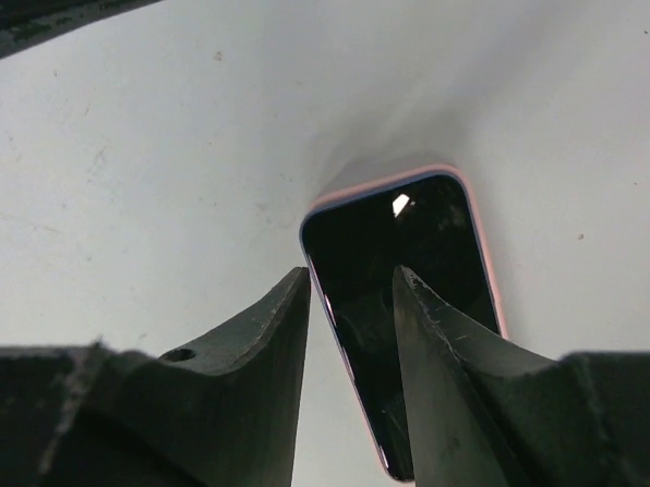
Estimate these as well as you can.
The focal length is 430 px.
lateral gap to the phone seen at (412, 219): Right: 3 cm.
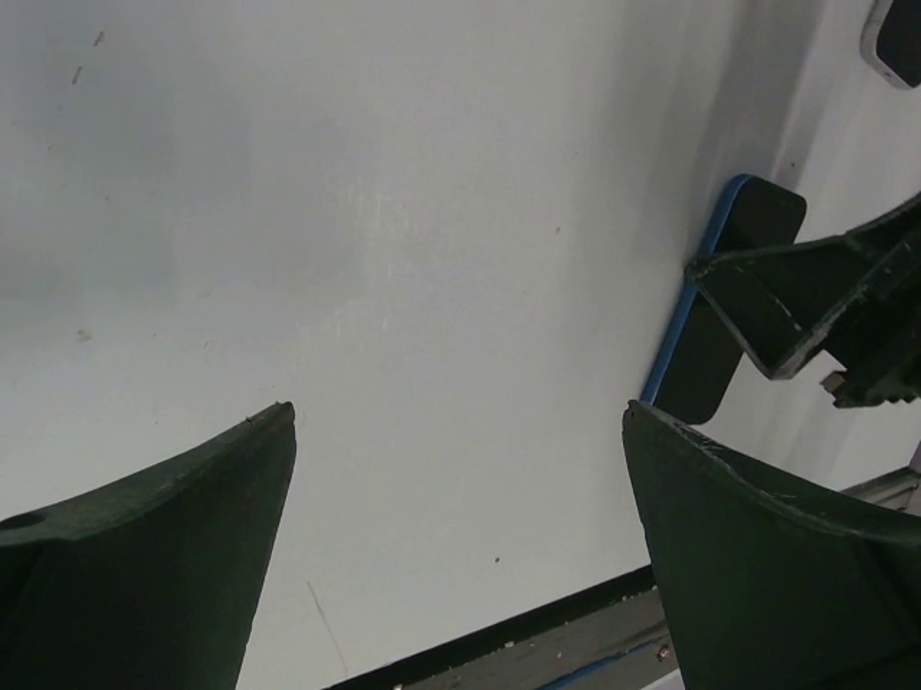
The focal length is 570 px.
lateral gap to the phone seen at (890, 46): Right: 24 cm.
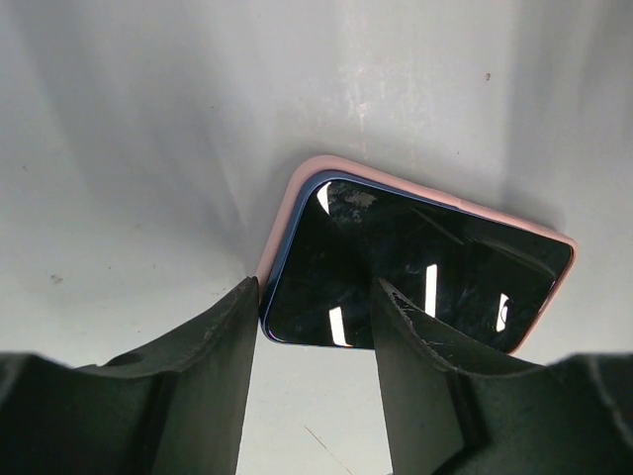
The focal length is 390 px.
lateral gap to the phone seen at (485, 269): Right: 8 cm.
